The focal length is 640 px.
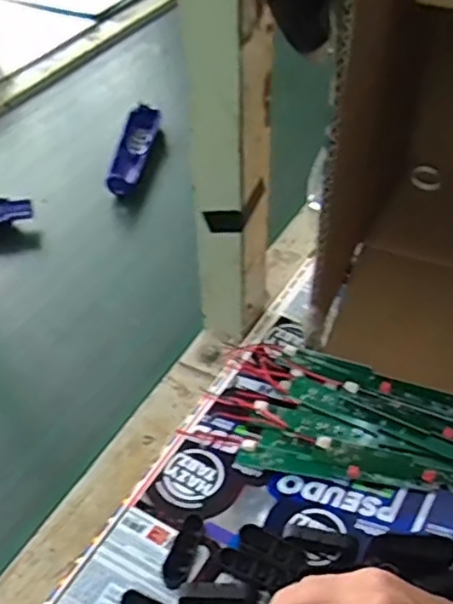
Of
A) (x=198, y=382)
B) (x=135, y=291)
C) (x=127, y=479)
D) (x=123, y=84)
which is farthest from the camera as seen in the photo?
(x=123, y=84)

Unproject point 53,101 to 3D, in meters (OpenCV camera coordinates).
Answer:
(-0.212, -0.243, 0.864)

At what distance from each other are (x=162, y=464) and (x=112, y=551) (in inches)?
2.76

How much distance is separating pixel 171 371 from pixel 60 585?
19.1 cm

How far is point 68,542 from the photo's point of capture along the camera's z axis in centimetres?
42.4

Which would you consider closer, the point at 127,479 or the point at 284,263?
the point at 127,479

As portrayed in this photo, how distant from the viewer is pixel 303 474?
0.44 m

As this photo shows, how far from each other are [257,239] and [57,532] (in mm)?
254

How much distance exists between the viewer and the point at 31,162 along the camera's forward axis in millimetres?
756

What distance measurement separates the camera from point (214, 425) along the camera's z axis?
0.47 meters

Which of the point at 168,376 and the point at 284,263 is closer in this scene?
the point at 168,376

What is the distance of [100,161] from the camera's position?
744mm

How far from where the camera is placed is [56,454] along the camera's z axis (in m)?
0.49

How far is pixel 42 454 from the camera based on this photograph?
1.620 ft

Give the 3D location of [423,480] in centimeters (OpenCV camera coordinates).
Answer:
(13.7, 12.4, 42.6)

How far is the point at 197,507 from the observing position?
426 millimetres

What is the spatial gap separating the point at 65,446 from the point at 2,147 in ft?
1.39

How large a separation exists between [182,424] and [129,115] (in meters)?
0.45

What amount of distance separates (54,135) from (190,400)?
1.392 ft

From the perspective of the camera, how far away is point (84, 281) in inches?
24.65

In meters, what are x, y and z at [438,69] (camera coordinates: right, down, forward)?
(0.193, -0.208, 0.604)

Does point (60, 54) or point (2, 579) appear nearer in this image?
point (2, 579)

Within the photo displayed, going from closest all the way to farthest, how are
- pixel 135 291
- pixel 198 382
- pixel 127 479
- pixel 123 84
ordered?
pixel 127 479, pixel 198 382, pixel 135 291, pixel 123 84
